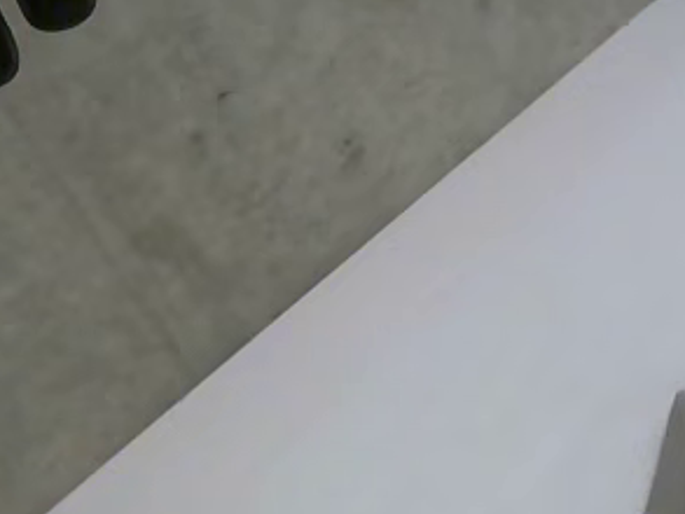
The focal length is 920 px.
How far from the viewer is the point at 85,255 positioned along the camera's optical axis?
25.83 inches

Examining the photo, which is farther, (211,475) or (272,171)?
(272,171)

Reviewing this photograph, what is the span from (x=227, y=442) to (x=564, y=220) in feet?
0.942

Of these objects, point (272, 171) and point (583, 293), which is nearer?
point (583, 293)

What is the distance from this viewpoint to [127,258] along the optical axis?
0.673 metres

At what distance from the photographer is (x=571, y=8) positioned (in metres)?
0.909

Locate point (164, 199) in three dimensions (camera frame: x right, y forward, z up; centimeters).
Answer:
(-13.3, 68.9, 4.2)

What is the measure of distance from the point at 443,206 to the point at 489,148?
4.00 inches

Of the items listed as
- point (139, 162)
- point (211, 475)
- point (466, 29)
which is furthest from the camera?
point (466, 29)

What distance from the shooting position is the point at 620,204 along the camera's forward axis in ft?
2.158

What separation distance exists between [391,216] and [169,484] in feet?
1.081

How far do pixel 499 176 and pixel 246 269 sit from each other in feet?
0.742

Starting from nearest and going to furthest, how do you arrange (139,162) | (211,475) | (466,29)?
1. (211,475)
2. (139,162)
3. (466,29)

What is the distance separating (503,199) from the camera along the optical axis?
730 mm

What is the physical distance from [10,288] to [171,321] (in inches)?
4.75

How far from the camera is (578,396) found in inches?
18.96

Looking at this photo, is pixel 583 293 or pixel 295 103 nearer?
pixel 583 293

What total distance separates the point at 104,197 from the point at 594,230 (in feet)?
1.145

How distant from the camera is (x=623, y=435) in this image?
0.442 metres

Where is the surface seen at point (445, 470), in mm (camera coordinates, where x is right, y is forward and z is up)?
(53, 467, -110)

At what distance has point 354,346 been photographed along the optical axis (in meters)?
0.613

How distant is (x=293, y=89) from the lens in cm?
74.5

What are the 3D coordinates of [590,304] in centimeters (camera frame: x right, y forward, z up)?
(14.9, 55.6, -2.9)
